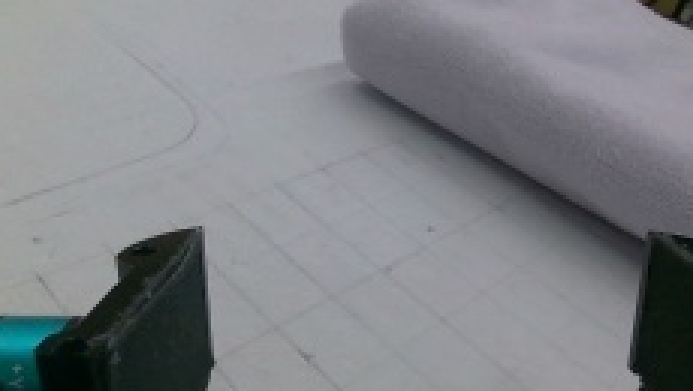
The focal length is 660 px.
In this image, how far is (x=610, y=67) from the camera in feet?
0.814

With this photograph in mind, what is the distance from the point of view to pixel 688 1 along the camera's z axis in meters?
2.523

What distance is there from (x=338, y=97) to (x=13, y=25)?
0.136m

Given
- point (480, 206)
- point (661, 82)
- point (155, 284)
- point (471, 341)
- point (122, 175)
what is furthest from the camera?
point (661, 82)

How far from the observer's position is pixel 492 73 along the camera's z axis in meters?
0.230

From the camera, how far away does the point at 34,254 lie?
17.2cm

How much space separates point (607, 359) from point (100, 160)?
164 mm

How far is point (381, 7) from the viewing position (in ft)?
0.839

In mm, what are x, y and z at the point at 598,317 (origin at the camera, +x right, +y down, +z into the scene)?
(75, 36, 191)

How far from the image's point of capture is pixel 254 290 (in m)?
0.175

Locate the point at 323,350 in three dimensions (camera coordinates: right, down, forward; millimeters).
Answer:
(-6, 39, 162)

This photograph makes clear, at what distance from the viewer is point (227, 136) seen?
234mm

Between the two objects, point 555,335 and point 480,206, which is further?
point 480,206

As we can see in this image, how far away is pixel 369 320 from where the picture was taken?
6.83 inches

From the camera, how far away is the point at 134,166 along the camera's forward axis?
0.689 ft

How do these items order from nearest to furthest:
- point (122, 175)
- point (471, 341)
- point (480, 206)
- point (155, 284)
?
point (155, 284) < point (471, 341) < point (122, 175) < point (480, 206)

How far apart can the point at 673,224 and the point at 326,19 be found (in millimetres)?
204

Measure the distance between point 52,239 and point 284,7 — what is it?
203 millimetres

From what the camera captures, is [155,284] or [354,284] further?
[354,284]

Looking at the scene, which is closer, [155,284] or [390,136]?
[155,284]

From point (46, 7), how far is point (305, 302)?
7.88 inches

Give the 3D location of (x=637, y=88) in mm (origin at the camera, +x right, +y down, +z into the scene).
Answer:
(105, -38, 236)

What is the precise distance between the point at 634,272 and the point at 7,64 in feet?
0.771
